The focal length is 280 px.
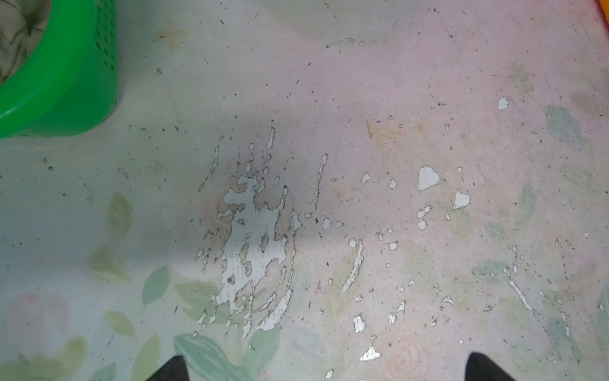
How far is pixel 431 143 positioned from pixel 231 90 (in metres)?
0.171

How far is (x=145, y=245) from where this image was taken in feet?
0.697

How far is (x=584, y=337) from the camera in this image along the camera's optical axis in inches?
9.13

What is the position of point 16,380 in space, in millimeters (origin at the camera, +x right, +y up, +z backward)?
(-189, -117, -197)

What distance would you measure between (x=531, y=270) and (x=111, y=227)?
34.2 centimetres

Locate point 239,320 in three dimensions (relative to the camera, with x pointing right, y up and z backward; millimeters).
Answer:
(-48, -90, -212)

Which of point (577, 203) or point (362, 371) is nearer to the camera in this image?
point (362, 371)

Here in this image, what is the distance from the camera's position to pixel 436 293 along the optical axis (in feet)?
0.739

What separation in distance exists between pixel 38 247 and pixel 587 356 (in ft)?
1.476

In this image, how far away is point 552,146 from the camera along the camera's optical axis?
24.9 cm

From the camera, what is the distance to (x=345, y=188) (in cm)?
22.9

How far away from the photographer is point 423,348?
0.720ft

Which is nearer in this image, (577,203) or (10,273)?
(10,273)

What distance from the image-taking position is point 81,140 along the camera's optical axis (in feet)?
0.710

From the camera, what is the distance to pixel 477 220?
235 millimetres

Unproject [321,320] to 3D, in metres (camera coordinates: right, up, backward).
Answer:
(0.014, -0.095, -0.216)

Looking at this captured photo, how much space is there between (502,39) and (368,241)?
219 millimetres

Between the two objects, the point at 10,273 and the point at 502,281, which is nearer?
the point at 10,273

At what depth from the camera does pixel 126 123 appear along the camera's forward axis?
0.220m

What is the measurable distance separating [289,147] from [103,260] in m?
0.151

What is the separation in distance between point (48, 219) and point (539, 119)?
0.406 meters
